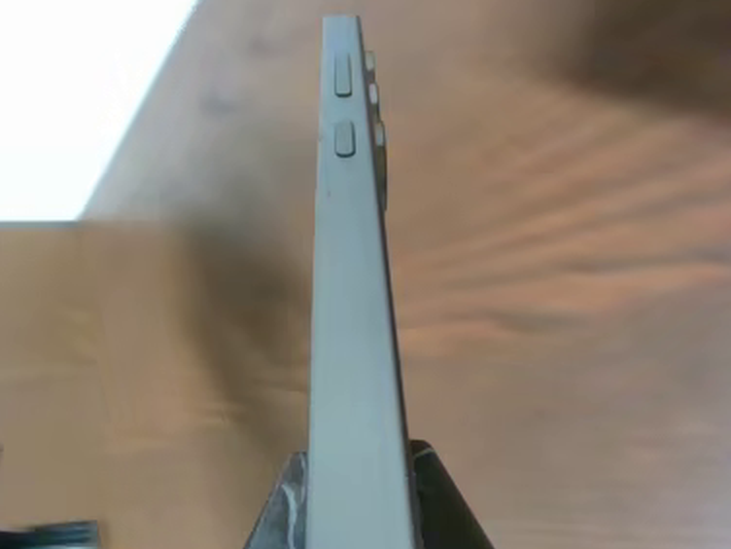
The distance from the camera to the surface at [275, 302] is 17.4 in.
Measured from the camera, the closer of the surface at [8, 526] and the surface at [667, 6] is the surface at [667, 6].
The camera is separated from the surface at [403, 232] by 12.9 in.
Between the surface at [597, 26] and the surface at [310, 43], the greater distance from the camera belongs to the surface at [310, 43].
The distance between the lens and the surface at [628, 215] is 9.1 in.
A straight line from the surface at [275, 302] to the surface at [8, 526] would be 22.9 in long.
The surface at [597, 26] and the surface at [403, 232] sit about 5.3 in from each other.
